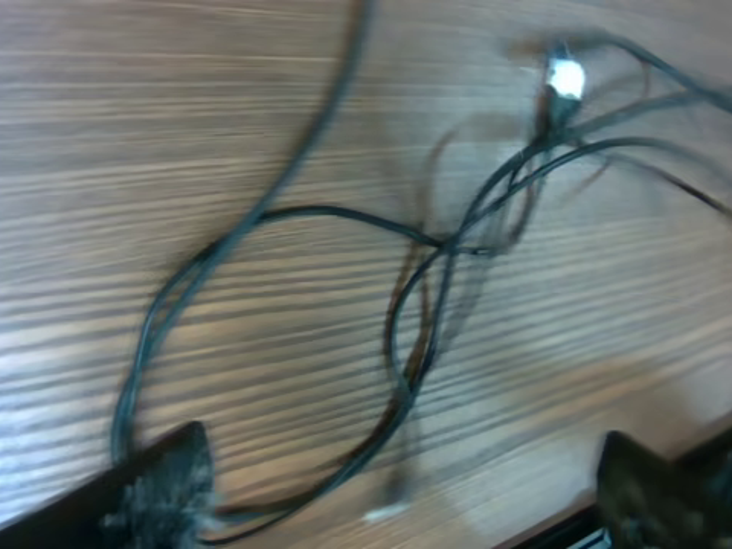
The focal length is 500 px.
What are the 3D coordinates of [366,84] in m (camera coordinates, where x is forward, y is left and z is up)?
(0.198, -0.001, 0.076)

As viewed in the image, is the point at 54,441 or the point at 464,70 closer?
the point at 54,441

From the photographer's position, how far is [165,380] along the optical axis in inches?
7.82

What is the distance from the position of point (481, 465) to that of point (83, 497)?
0.265 metres

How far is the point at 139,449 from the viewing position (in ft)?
0.661

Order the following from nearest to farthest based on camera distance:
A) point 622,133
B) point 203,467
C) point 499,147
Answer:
point 203,467 → point 499,147 → point 622,133

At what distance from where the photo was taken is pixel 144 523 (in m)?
0.075

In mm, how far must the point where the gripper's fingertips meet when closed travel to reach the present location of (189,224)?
127

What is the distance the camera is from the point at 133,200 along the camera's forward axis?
17.6 centimetres

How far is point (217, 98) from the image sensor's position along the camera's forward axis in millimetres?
178

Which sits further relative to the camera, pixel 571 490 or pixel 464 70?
pixel 571 490

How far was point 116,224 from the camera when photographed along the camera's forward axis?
0.577 feet

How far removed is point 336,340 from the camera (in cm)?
22.5

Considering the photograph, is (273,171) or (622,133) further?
(622,133)

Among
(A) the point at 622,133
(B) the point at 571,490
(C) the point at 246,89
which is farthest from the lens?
(B) the point at 571,490

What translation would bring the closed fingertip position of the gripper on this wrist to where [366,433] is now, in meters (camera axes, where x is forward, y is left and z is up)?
(0.153, 0.007, -0.046)

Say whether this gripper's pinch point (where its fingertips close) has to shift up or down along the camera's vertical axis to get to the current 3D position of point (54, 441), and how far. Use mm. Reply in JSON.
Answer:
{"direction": "down", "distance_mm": 26}

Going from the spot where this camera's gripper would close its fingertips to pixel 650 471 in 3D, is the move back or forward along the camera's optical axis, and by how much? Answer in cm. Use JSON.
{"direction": "back", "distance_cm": 2.3}

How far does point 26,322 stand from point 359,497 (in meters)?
0.171

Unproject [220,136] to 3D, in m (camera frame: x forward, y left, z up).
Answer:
(0.182, 0.051, 0.049)

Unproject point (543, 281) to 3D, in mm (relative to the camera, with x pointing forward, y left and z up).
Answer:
(271, -100, -4)

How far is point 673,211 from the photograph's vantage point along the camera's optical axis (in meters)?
0.305

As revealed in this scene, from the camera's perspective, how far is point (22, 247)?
6.58 inches

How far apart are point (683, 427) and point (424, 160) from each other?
1.142 ft

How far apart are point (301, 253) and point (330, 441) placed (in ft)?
0.313

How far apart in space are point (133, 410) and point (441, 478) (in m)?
0.170

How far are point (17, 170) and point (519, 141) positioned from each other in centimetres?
20.0
